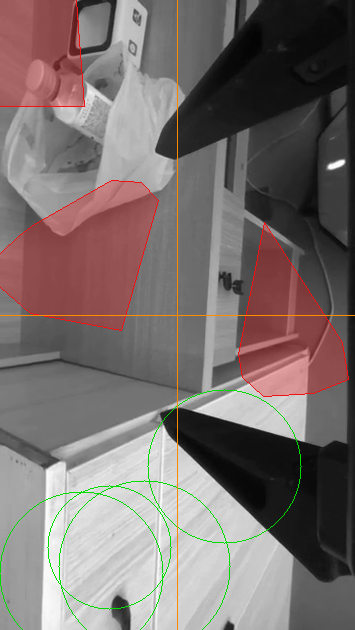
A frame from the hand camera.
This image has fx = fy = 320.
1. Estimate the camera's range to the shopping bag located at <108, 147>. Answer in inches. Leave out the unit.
16.9
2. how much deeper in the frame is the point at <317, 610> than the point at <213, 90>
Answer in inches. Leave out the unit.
38.6
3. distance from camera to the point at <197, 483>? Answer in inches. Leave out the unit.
17.6
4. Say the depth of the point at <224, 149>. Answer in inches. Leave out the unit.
18.2
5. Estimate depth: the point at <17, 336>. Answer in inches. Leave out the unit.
27.6
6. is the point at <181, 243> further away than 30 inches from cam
Nope
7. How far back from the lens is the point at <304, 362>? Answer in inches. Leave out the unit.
36.1
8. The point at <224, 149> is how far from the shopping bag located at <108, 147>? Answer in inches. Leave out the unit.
6.2
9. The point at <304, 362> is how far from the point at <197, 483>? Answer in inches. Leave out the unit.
22.5
